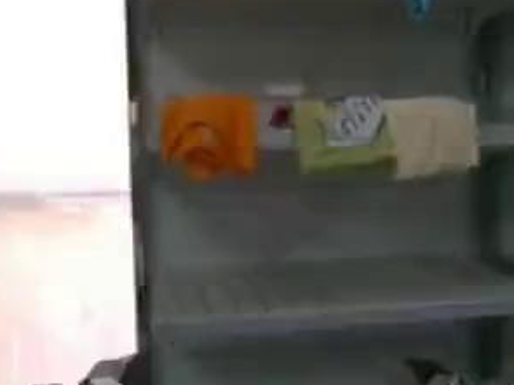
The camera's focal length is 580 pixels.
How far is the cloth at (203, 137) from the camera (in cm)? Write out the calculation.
Actual span ~ 17.9 cm
Edge pixels: (160, 140), (256, 134)
Span in the image = sqrt((256 - 160)**2 + (140 - 134)**2) = 96 px
Distance from the camera = focal length * actual span / span in the image = 580 * 17.9 / 96 = 108.1 cm
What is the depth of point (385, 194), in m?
1.53
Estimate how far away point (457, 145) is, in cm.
115.4
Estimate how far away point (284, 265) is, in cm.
147.1
